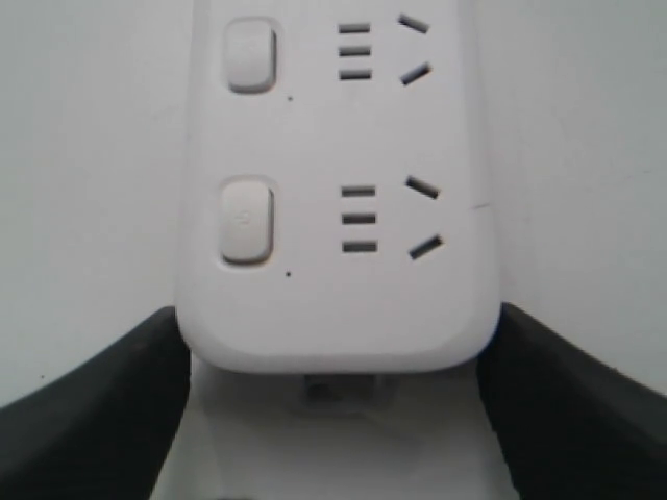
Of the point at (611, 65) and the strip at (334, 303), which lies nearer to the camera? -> the strip at (334, 303)
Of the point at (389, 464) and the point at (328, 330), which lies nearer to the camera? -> the point at (328, 330)
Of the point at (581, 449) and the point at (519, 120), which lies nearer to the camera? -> the point at (581, 449)
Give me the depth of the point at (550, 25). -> 0.153 metres
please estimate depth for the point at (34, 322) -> 0.137 metres
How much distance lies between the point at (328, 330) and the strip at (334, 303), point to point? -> 0.005 metres
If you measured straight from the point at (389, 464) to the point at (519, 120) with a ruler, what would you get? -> 0.098 metres
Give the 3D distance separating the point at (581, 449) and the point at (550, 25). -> 0.122 metres
